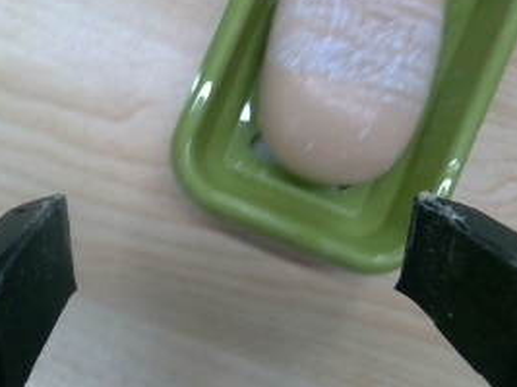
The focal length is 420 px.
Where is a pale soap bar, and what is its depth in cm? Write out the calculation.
Pixel: (355, 35)
Edges: (263, 63), (430, 84)
Apparent span = √((430 − 263)² + (84 − 63)²) = 168 px
Actual span ≈ 5.5 cm
Depth = focal length × actual span / apparent span = 420 × 5.5 / 168 = 13.8 cm
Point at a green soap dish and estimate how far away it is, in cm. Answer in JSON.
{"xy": [343, 223], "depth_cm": 15.8}
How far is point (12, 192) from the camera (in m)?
0.172
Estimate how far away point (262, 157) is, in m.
0.164
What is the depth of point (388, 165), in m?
0.141
